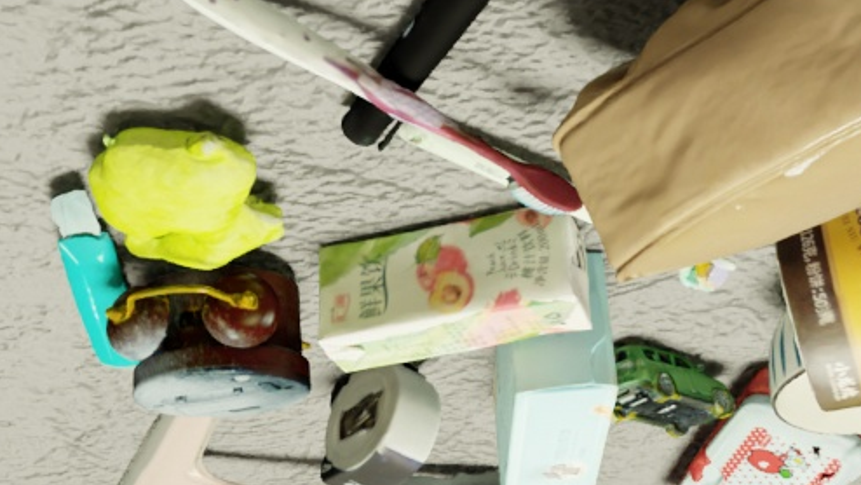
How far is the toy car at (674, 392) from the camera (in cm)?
89.1
